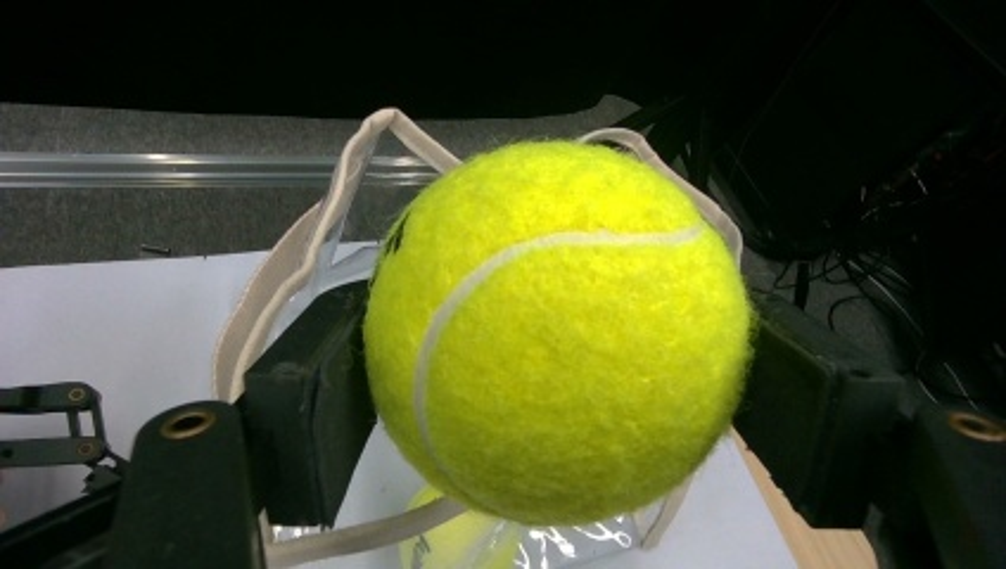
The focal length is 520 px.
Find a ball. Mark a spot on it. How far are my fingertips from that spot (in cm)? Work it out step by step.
Where the fingertips would meet: at (542, 314), depth ≈ 11.2 cm
Ball: at (558, 333), depth ≈ 6.8 cm
Forward = object depth − fingertip depth = 6.8 − 11.2 = -4.4 cm
Right of the fingertips ≈ -0.1 cm
Down from the fingertips ≈ 0.0 cm
Total distance = √(forward² + right² + down²) = √((-4.4)² + (-0.1)² + 0.0²) = 4.4 cm
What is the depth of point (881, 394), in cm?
6.6
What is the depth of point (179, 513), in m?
0.051
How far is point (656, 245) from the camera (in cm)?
7.1
